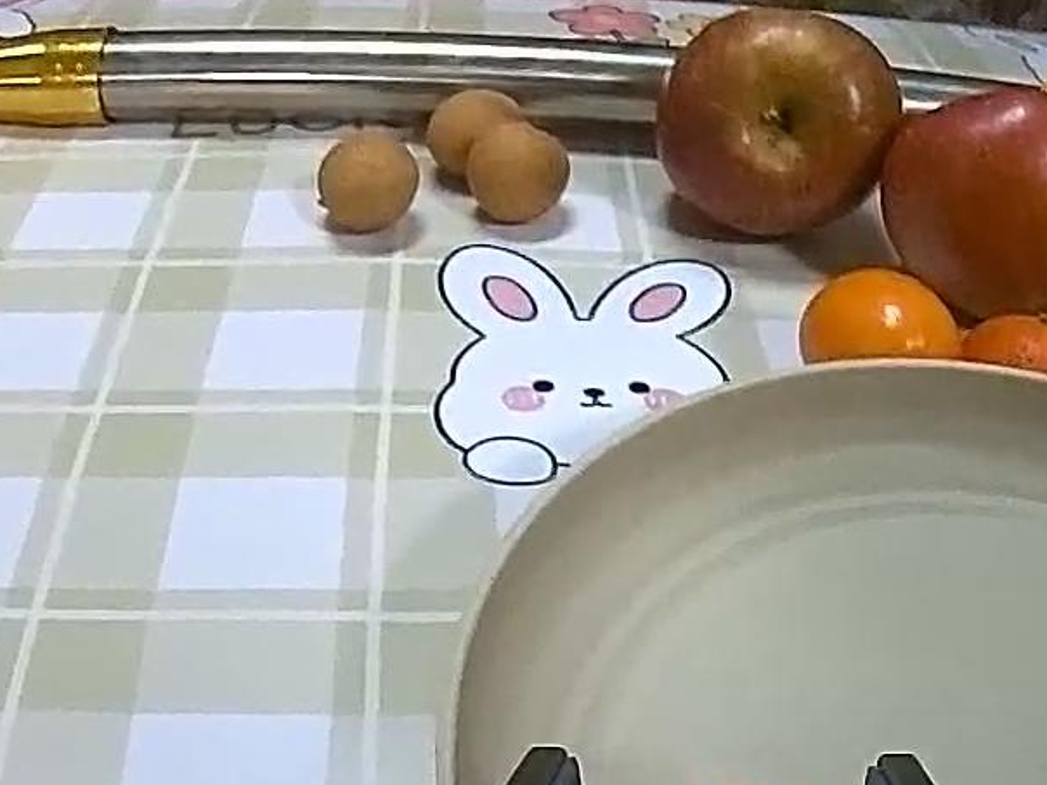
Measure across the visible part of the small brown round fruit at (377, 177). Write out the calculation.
Real size ≈ 2.6 cm
Edge pixels: (319, 203), (414, 161)
Size in the image = √((414 − 319)² + (203 − 161)²) = 104 px
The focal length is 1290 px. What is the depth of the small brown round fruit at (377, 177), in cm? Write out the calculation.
Distance from the camera = focal length × real size / size in the image = 1290 × 2.6 / 104 = 32.2 cm
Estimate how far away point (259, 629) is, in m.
0.211
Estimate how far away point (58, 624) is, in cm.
20.4
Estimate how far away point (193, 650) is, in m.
0.205
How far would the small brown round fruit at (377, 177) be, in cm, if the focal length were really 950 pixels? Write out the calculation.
Distance from the camera = focal length × real size / size in the image = 950 × 2.6 / 104 = 23.8 cm
